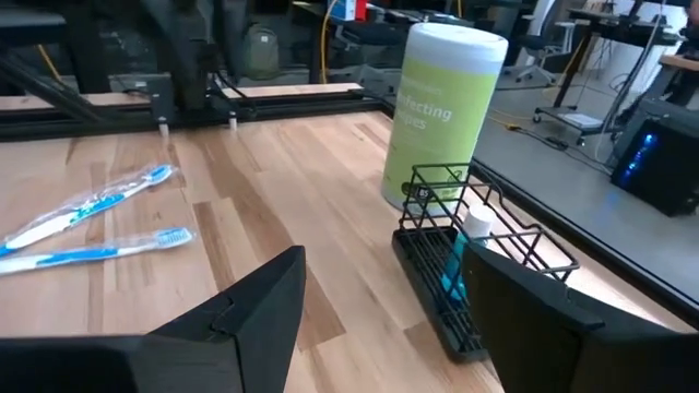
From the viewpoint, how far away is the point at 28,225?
34.1cm

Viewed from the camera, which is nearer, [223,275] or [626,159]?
[223,275]

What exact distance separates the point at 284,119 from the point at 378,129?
0.18 meters

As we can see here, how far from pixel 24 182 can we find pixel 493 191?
604 millimetres

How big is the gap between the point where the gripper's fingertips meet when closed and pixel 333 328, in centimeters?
21.6

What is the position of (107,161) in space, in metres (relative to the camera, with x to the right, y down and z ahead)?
(-0.334, -0.047, 0.469)

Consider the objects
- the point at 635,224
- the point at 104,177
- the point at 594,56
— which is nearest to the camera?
the point at 104,177

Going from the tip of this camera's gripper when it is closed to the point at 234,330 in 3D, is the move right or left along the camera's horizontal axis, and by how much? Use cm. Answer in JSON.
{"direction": "left", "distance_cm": 3.1}

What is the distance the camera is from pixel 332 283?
344 mm

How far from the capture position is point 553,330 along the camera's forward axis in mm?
65

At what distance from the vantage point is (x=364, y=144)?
612mm

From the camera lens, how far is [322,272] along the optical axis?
0.35 meters

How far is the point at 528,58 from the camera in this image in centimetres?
452.9

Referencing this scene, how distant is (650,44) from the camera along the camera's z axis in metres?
2.58

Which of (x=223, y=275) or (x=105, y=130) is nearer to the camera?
(x=223, y=275)

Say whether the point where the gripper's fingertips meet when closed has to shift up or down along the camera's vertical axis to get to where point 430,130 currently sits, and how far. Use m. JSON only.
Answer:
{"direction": "up", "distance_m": 0.091}

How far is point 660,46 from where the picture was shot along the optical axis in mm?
2648

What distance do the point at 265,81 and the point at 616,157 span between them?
3.07 metres

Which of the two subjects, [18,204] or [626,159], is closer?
[18,204]

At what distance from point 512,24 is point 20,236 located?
490.0 centimetres

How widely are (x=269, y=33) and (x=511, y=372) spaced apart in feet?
11.87

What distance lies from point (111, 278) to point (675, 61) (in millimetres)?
3123

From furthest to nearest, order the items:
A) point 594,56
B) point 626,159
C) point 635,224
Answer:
point 594,56 → point 626,159 → point 635,224

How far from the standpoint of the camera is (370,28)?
2515mm

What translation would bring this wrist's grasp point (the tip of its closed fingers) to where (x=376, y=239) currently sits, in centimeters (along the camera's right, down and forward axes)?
(1.2, 3.1, 29.6)

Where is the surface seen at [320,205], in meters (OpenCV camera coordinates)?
(-0.045, 0.012, 0.446)

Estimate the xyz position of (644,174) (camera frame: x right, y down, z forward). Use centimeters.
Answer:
(196.4, -15.2, 238.7)
